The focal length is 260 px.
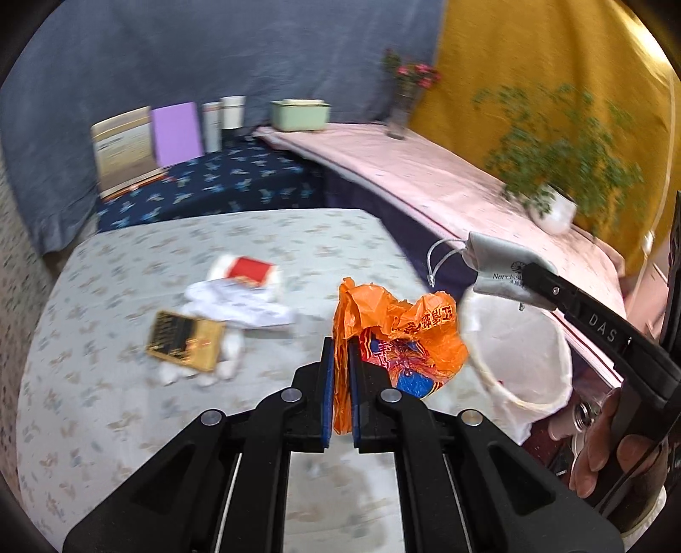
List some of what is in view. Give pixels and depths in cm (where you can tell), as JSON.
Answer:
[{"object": "gold packet", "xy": [185, 340], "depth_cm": 23.8}, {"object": "white-lined bin", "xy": [523, 362], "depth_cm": 42.3}, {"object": "red-and-white wrapper", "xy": [249, 270], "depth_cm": 31.8}, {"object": "floral table", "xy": [127, 404]}, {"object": "pouch", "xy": [498, 266], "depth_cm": 18.0}, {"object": "crumpled orange plastic bag", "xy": [400, 332]}]

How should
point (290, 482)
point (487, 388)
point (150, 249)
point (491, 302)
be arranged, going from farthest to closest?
point (491, 302) > point (150, 249) > point (487, 388) > point (290, 482)

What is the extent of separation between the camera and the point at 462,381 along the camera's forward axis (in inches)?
10.98

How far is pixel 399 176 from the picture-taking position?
2.020ft

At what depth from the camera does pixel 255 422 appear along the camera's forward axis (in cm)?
6.3

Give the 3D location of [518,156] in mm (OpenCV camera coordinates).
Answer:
(501, -337, 559)

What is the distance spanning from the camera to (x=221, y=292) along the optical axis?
0.272 m

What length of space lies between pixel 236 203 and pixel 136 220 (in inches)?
10.82

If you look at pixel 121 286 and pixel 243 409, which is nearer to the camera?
pixel 243 409

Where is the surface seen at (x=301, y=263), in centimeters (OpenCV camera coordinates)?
(-6.1, -1.8, 39.2)

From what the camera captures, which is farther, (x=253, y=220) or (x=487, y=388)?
(x=253, y=220)

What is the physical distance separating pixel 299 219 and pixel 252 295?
237mm

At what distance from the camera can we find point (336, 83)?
90.2 centimetres

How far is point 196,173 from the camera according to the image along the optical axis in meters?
0.649

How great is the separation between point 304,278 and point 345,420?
0.273m

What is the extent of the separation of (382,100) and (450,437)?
1.372m

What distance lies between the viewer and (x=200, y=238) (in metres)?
0.405

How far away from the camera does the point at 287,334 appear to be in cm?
30.1
